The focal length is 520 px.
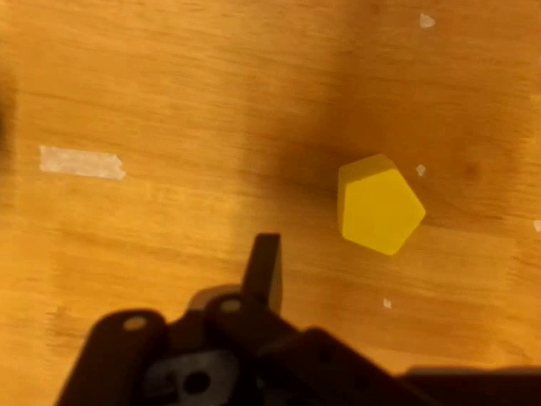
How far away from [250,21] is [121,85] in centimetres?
7.0

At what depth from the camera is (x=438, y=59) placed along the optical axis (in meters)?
0.253

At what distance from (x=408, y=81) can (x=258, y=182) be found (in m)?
0.092

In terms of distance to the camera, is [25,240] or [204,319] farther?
[25,240]

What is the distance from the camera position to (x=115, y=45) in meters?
0.260

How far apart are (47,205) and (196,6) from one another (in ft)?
0.412

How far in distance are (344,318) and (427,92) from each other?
0.433 ft

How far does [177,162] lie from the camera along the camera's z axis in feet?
0.887

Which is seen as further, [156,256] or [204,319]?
[156,256]

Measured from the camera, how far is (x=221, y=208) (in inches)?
10.89

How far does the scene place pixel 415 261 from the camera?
283mm

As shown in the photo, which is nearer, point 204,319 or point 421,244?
point 204,319

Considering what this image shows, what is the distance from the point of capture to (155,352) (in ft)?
0.344

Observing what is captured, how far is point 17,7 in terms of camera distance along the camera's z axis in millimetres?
262

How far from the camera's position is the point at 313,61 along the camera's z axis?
0.839ft

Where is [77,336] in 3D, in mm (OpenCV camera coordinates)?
(-105, 73, 300)

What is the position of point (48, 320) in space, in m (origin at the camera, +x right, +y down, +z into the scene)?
(-0.119, 0.064, 0.299)

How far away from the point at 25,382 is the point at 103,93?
17.0 cm

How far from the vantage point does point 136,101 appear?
10.44 inches

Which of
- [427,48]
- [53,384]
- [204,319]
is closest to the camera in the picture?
[204,319]

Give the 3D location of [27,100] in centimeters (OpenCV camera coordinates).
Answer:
(-11.7, -5.0, 27.1)

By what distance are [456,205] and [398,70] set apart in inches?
3.11

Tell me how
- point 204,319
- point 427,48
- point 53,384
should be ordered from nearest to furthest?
1. point 204,319
2. point 427,48
3. point 53,384
